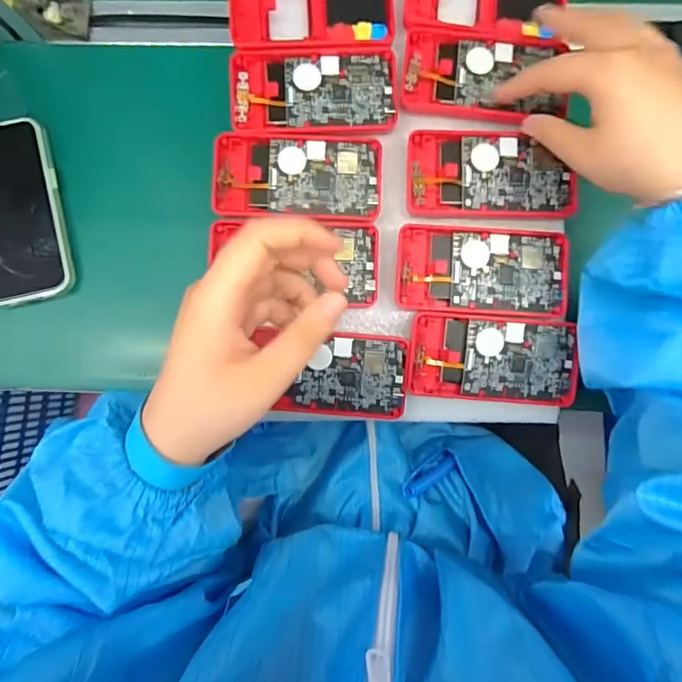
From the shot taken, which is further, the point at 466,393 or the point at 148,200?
the point at 148,200

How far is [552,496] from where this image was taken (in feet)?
1.672

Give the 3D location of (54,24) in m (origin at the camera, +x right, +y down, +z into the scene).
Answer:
(-0.240, -0.266, 0.397)

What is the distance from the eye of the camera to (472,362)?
1.121 feet

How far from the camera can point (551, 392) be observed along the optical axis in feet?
1.139

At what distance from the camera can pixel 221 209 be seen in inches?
13.49

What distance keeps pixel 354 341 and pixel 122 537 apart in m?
0.186

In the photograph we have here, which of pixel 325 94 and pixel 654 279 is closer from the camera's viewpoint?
pixel 654 279

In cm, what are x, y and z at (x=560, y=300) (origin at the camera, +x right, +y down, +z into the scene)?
(15.8, -2.9, 33.8)

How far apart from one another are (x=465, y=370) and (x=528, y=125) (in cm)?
17.8

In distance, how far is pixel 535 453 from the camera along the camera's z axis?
620 mm

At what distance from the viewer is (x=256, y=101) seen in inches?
13.98

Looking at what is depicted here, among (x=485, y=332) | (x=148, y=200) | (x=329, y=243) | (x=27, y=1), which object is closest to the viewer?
(x=329, y=243)

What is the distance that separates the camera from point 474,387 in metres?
0.345

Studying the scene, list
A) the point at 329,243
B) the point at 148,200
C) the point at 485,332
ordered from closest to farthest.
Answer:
the point at 329,243
the point at 485,332
the point at 148,200

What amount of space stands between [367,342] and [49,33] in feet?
1.265

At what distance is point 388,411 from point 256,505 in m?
0.204

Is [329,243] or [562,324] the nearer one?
[329,243]

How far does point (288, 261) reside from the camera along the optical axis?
0.844 ft

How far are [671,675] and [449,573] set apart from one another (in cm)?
12.1

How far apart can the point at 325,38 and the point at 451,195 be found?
15.3 cm

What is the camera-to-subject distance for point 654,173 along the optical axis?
0.260 meters

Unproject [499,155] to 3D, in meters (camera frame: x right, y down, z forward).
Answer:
(0.116, -0.135, 0.344)
